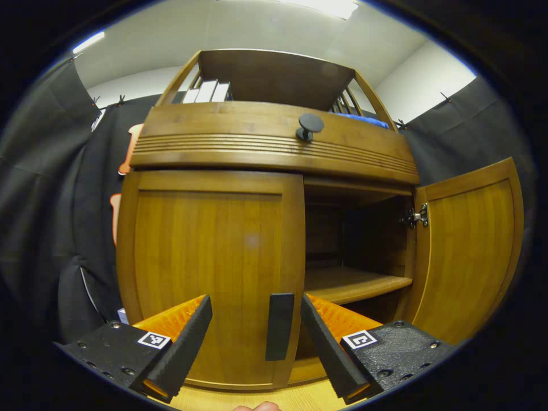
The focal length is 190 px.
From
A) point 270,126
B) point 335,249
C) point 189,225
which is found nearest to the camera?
point 189,225

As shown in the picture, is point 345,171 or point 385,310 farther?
point 385,310

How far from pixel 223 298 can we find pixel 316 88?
857 millimetres

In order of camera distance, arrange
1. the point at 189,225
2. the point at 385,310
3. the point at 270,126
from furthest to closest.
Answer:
1. the point at 385,310
2. the point at 270,126
3. the point at 189,225

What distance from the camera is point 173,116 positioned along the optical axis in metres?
0.252

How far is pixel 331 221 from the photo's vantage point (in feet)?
1.990

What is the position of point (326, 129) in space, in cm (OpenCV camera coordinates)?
(9.5, -15.2, 29.1)

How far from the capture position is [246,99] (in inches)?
27.11

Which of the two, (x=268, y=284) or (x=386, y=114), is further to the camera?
(x=386, y=114)

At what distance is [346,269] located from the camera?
496mm

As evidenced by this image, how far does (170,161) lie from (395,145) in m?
0.439

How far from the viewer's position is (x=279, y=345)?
0.183 m

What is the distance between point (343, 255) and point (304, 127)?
0.513 m

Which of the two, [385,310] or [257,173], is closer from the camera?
[257,173]

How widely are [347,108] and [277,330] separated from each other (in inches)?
30.09

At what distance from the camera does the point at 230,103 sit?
0.277 metres

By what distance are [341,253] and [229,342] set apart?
0.503 m

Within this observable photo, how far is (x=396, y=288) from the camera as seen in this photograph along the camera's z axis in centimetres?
27.9

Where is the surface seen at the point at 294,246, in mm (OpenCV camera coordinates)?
(28, 64, 242)

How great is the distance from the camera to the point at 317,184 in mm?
281

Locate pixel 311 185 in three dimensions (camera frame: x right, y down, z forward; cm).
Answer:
(6.1, -3.6, 28.8)

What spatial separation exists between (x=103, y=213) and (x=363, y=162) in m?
0.954

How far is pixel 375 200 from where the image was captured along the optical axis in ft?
1.322
